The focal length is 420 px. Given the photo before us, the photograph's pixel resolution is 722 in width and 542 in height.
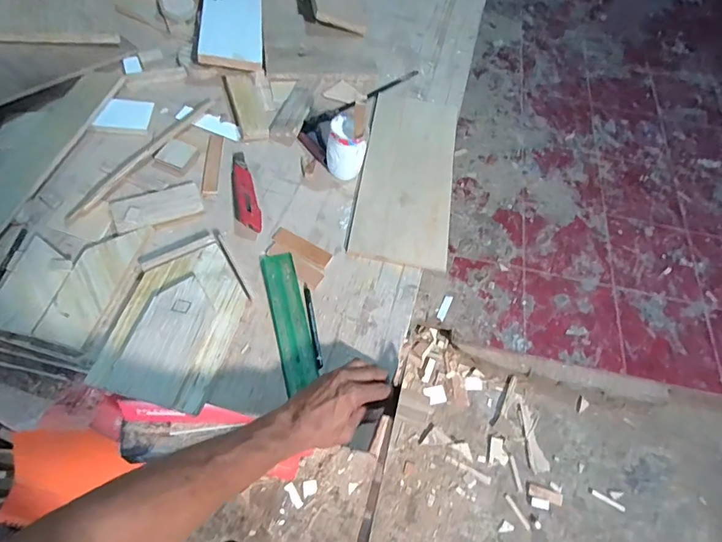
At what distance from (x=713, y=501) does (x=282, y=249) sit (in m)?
1.452

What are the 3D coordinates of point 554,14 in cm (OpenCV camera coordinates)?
(102.9, -136.1, 224.3)

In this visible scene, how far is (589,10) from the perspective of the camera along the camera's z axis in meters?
2.296

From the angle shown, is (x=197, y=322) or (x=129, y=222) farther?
(x=129, y=222)

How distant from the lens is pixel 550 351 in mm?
1271

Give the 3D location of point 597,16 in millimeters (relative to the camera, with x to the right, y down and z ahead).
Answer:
(1280, -1377, 2291)

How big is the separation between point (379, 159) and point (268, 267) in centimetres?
28.3

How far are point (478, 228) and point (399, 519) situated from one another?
93.9 centimetres

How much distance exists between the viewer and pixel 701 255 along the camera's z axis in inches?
60.06

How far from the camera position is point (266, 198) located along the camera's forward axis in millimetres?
700

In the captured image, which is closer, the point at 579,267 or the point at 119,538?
the point at 119,538

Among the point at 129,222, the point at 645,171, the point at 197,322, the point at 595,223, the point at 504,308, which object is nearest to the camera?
the point at 197,322

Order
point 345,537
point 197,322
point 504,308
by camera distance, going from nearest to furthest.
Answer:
1. point 197,322
2. point 345,537
3. point 504,308

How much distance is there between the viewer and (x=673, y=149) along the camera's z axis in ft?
5.855

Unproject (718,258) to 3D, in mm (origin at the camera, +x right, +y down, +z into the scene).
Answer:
(1304, -46, 1541)

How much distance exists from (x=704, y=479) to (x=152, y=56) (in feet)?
5.908

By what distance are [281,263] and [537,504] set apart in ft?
3.404

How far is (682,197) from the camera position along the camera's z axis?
5.404ft

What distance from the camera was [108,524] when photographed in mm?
290

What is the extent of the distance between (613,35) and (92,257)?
2599mm

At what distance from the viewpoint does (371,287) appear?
647mm

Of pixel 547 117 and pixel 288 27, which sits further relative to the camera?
pixel 547 117

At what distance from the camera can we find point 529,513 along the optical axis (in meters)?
1.155
